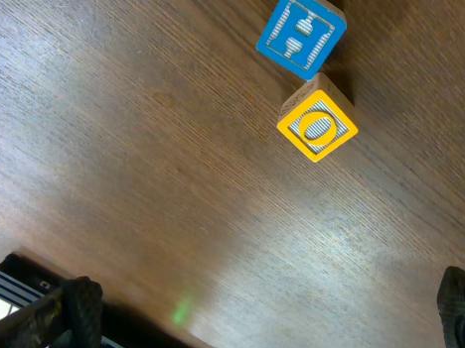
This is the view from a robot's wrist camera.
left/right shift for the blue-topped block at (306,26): Right: 21 millimeters.
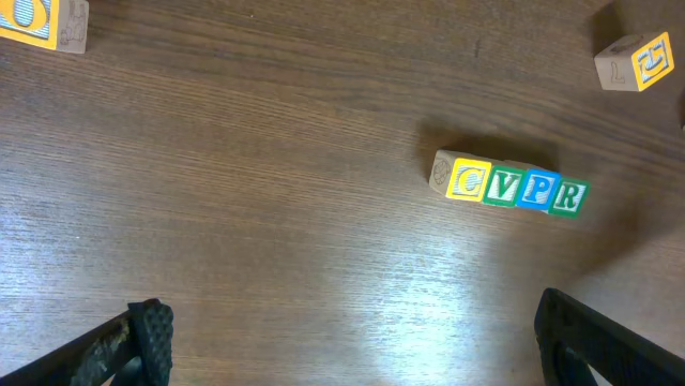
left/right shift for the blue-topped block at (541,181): Right: 150 millimeters.
